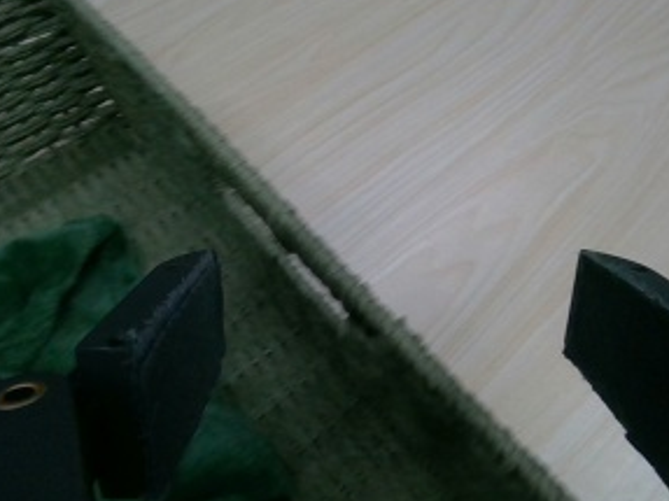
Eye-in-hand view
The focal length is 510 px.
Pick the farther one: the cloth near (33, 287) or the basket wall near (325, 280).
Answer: The cloth.
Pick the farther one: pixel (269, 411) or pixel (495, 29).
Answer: Pixel (495, 29).
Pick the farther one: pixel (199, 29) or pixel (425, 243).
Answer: Pixel (199, 29).
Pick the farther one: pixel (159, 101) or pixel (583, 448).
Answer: Pixel (583, 448).
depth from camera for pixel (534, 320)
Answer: 260 mm.
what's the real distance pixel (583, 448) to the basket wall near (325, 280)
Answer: 163 mm.
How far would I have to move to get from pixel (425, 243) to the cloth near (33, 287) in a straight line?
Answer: 198 mm.
